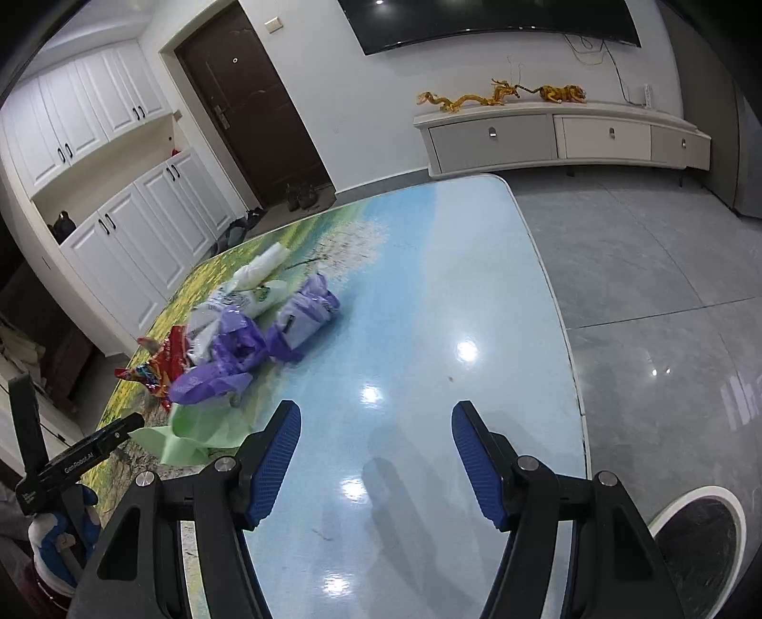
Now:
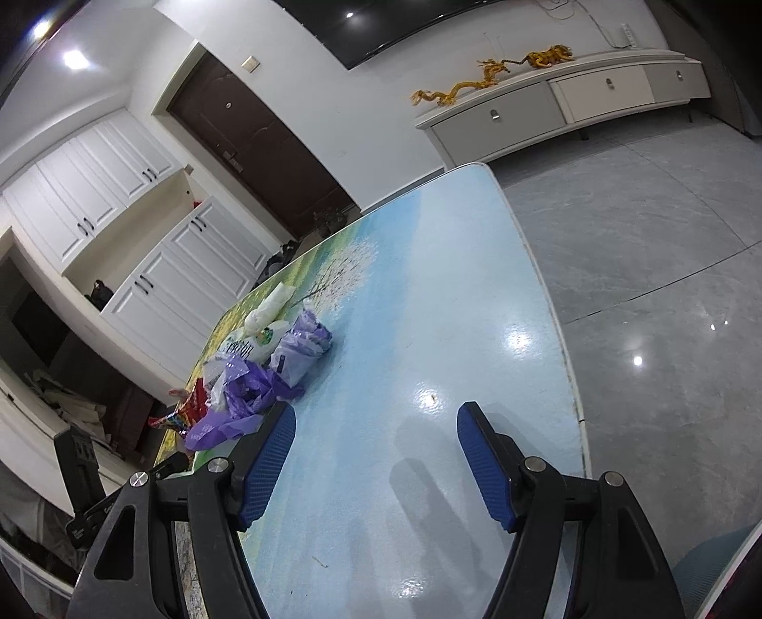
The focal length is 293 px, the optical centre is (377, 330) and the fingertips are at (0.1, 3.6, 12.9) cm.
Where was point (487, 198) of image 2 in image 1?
[506, 211]
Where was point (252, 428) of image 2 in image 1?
[243, 386]
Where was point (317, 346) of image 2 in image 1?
[327, 313]
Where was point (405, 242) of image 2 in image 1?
[419, 231]
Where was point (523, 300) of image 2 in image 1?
[535, 307]
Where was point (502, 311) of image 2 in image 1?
[514, 314]
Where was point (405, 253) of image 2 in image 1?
[419, 241]
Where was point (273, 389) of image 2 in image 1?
[269, 348]
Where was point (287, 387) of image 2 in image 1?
[288, 349]
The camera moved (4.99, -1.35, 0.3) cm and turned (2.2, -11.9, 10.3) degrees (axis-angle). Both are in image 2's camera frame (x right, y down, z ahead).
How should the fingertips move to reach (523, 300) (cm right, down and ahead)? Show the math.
Match in image 1: (535, 307)
Lens distortion: too large to triangulate
Estimated depth: about 14.6 cm
Right of the camera: about 8.0 cm
Down from the camera: about -1.7 cm
Offset = (right, down, depth) - fingertips = (8.0, -1.7, 14.6) - (0.1, 3.6, 12.9) = (7.9, -5.3, 1.7) cm
Between the fingers? no
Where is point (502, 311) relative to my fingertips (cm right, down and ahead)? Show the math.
Match in image 1: (514, 314)
Lens distortion: small
With the camera's turn undone = (514, 314) rotated by (-2.2, 11.9, -10.3) degrees = (591, 291)
Disparity in x = 591 - 502 = 89 px
Pixels from centre = 591 - 377 = 214 px
Depth = (focal length * move right - pixels from centre * move ahead) / disparity = (293 * 4.99 - 214 * 0.3) / 89 = (1462.07 - 64.2) / 89 = 1397.87 / 89 = 15.7 cm
Right of the camera: about 7.2 cm
Down from the camera: about -1.1 cm
Offset = (right, down, depth) - fingertips = (7.2, -1.1, 15.7) - (0.1, 3.6, 12.9) = (7.1, -4.7, 2.8) cm
Between the fingers? no
